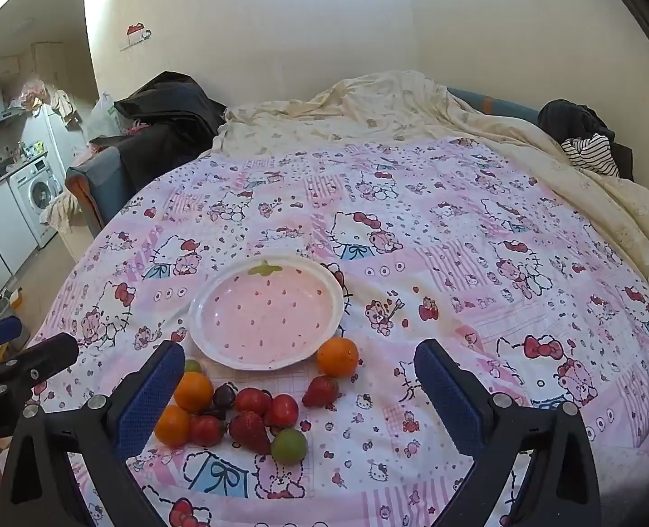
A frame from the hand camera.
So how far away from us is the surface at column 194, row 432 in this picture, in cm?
20.1

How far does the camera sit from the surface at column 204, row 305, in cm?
34.7

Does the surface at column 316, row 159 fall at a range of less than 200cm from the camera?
yep

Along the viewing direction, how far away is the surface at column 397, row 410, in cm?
23.0

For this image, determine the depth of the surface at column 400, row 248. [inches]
16.2

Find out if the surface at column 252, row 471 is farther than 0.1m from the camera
yep

